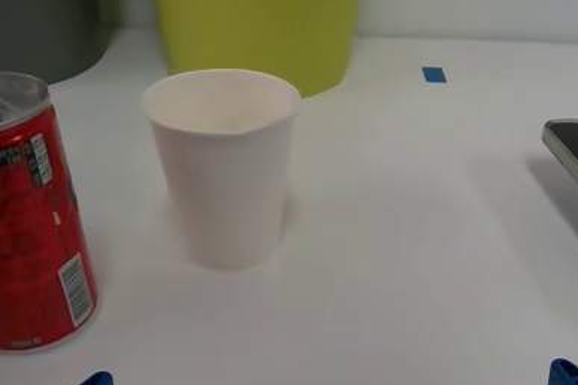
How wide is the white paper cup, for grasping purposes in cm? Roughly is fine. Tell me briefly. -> Maybe 6 centimetres.
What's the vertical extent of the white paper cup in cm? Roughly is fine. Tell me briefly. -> Its top is 8 centimetres up.
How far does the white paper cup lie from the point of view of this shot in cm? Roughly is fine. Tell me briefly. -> Roughly 24 centimetres.
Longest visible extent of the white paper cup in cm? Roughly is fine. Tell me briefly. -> around 10 centimetres
